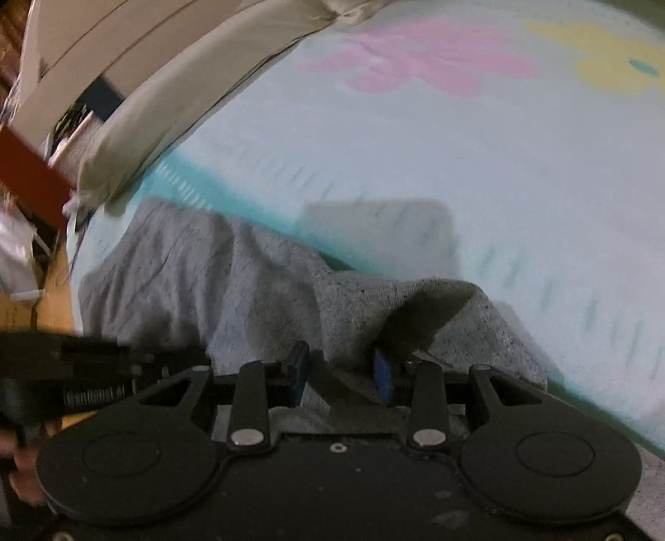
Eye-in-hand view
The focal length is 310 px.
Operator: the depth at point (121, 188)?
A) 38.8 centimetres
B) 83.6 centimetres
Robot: A
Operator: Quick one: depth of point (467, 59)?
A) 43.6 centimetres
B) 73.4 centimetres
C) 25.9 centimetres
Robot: C
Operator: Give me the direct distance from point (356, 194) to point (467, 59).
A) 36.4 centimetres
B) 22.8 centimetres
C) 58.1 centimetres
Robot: B
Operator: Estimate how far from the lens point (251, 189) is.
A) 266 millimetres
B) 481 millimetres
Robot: A
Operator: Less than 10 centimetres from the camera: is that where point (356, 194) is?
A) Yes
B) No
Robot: B
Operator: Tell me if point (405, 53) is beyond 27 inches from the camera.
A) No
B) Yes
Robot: A
